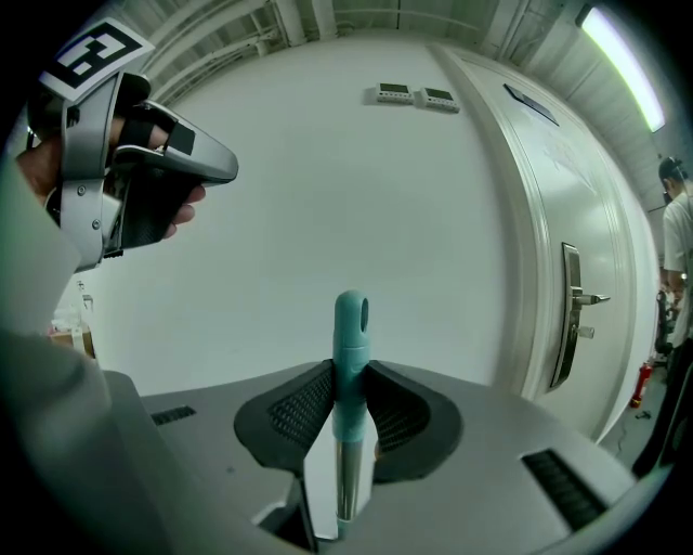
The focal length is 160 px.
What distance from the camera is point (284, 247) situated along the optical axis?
9.79 inches

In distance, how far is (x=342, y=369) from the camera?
3.85 inches

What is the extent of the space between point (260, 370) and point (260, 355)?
2.9 centimetres

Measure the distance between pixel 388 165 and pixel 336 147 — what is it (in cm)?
10.4

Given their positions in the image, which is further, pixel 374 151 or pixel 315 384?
pixel 374 151

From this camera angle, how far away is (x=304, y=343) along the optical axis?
0.774ft

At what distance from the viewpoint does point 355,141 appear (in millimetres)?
253

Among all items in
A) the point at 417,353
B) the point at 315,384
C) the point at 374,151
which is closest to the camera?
the point at 315,384

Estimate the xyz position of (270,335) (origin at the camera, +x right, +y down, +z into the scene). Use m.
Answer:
(-0.130, 0.093, 0.242)

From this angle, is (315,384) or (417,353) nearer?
(315,384)

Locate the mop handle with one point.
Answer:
(351,323)

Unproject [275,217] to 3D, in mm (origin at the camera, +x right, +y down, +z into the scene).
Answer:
(-127, -104, 254)

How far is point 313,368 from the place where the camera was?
0.091 m

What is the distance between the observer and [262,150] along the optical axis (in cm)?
27.0

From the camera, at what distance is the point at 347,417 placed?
0.316 feet

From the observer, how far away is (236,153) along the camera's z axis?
10.97 inches

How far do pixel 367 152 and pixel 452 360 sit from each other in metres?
0.379

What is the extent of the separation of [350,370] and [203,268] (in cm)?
35.3
